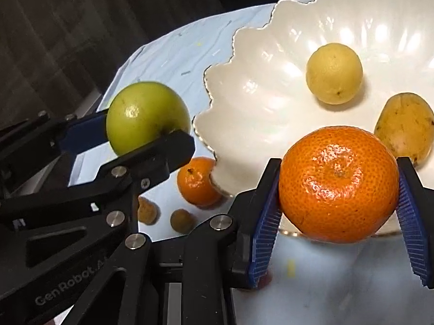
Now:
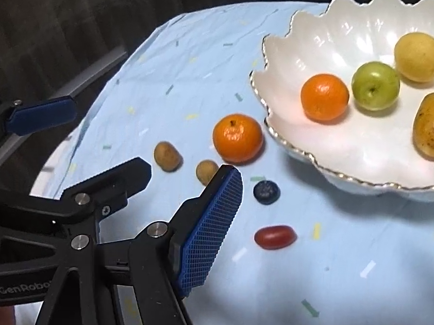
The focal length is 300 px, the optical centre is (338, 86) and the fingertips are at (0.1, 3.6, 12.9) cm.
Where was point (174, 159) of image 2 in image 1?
[150, 212]
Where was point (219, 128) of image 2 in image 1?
[180, 177]
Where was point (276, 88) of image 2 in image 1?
[225, 122]
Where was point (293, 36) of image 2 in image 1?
[238, 58]
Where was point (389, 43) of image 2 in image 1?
[342, 41]
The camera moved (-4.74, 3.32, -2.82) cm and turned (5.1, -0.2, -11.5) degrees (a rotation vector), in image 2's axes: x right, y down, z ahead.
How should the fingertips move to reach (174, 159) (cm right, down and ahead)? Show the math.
Same point in image 1: (150, 212)
Lens distortion: too large to triangulate
Depth ≈ 24.5 cm
Right of the camera ≈ -15.4 cm
Down from the camera ≈ 6.8 cm
Offset = (right, down, depth) - fingertips = (-15.4, 6.8, 24.5) - (0.1, 3.6, 12.9) = (-15.5, 3.2, 11.6) cm
Would the fingertips close on that exact spot? no
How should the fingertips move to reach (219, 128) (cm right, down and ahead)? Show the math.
Same point in image 1: (180, 177)
Lens distortion: too large to triangulate
Depth ≈ 25.2 cm
Right of the camera ≈ -10.7 cm
Down from the camera ≈ 3.7 cm
Offset = (right, down, depth) - fingertips = (-10.7, 3.7, 25.2) - (0.1, 3.6, 12.9) = (-10.8, 0.1, 12.3) cm
Would the fingertips close on that exact spot? no
